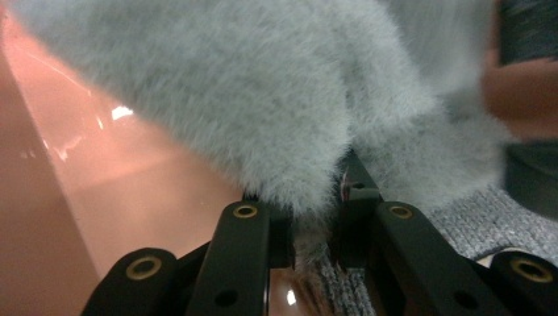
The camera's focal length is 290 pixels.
For this image, is the camera closer to the spot at <54, 95> or not, when compared with the spot at <125, 38>?
(A) No (B) Yes
Answer: A
distance from camera to the spot at <82, 174>?
(A) 10.6 centimeters (B) 18.2 centimeters
Answer: A
the depth at the spot at <101, 136>?
(A) 11.7 centimeters (B) 3.1 centimeters (C) 6.0 centimeters
Answer: A
how far away is the spot at <162, 202> from the camera in this shot
(A) 11.1 centimeters (B) 4.7 centimeters (C) 7.2 centimeters
Answer: A
Work out how far the spot at <86, 232> is from the camera's viewpoint.
(A) 30.2 centimeters (B) 11.6 centimeters (C) 18.7 centimeters
Answer: B
How far off is the spot at <63, 107> from whoever took this picture?
(A) 11.7 centimeters (B) 2.9 centimeters (C) 5.8 centimeters (D) 1.4 centimeters
Answer: A
